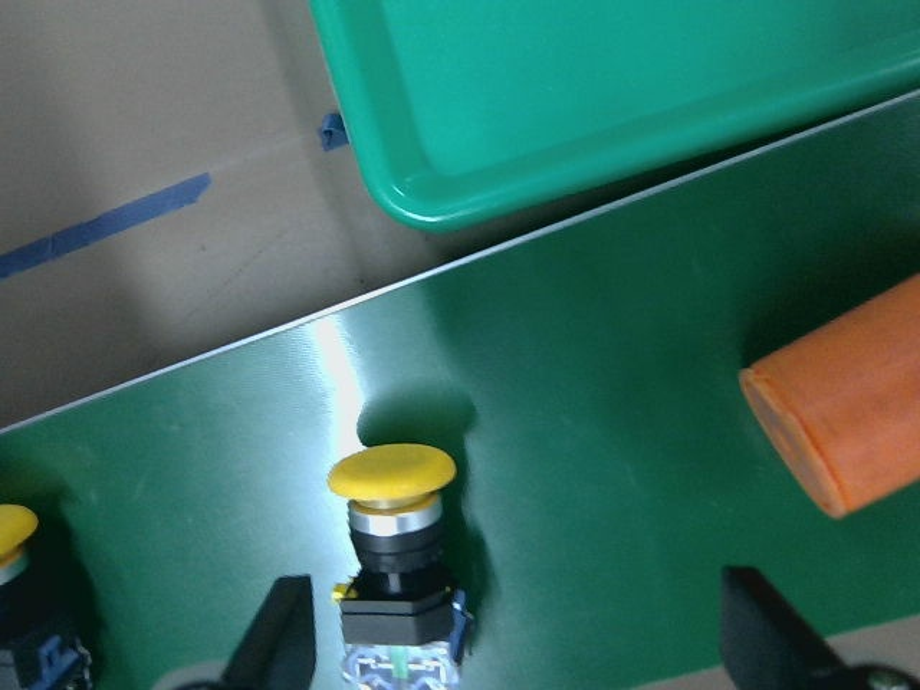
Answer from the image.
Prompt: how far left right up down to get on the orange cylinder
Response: Translate 3.2 in to the right and 1.7 in up.

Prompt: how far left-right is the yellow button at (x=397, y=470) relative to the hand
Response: I'd say 1.2 in to the left.

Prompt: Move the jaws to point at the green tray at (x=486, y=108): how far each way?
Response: Shift 0.1 in to the left and 5.4 in up.

